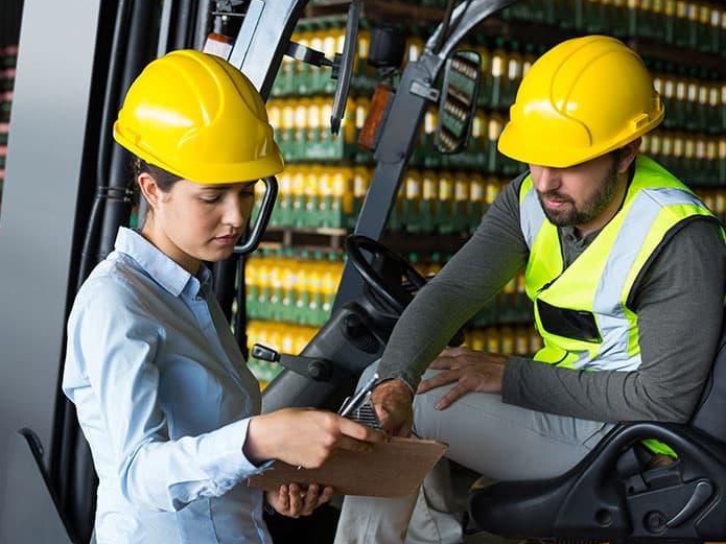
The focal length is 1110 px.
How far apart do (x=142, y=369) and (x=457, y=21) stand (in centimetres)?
219

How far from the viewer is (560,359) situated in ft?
8.95

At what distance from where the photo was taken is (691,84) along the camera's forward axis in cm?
803

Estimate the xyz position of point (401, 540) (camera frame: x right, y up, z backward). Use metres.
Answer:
(0.10, -0.68, -2.82)

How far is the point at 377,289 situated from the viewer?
3.14m

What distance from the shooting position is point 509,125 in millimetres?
2609

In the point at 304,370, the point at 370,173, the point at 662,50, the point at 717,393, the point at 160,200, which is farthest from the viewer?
the point at 662,50

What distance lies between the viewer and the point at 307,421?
1627 millimetres

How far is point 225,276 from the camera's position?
10.8ft

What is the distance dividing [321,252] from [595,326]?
4.07m

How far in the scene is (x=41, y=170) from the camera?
8.76ft

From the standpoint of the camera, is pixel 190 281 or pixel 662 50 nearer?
pixel 190 281

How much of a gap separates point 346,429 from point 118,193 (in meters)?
1.23

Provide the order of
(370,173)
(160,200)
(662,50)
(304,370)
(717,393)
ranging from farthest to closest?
(662,50) → (370,173) → (304,370) → (717,393) → (160,200)

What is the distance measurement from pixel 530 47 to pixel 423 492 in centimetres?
463

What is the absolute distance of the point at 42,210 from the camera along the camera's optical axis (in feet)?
8.74

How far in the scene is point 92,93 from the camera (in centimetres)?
262

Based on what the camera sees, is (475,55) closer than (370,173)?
Yes

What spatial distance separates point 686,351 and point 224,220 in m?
1.08

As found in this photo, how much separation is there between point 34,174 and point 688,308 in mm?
1551

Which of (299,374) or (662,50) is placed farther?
(662,50)

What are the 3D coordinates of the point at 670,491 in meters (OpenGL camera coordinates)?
(0.66, -0.47, -2.38)

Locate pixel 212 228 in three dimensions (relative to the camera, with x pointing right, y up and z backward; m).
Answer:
(-0.25, 0.07, -1.88)
